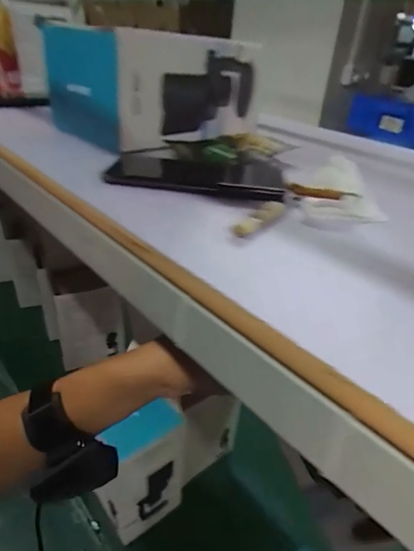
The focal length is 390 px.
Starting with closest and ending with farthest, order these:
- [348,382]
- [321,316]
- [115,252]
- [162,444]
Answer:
[348,382], [321,316], [115,252], [162,444]

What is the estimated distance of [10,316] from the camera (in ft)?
3.589

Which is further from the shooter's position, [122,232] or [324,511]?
[324,511]

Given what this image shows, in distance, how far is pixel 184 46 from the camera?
397mm

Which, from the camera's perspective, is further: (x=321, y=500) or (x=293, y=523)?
(x=293, y=523)

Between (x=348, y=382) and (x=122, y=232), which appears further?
(x=122, y=232)

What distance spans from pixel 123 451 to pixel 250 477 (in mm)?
325

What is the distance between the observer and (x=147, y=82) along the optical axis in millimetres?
399

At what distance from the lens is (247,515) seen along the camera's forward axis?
723mm

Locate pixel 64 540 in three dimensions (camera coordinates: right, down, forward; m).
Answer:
(-0.232, 0.432, 0.634)

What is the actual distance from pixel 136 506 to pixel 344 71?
1.942 meters

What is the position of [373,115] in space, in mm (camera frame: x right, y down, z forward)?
(660, -636, 1546)

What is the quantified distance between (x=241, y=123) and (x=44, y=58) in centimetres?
48.7

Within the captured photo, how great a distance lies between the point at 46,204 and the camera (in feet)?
1.164

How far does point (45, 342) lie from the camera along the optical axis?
1.049 m

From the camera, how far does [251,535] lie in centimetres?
70.6

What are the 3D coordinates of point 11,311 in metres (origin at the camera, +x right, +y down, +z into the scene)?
(-0.560, 0.103, 1.118)

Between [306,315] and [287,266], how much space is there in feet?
0.115

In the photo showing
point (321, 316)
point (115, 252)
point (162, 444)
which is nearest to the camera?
point (321, 316)

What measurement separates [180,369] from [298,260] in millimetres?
134

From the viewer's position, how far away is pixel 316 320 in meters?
0.238

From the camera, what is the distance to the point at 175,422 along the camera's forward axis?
0.570 meters
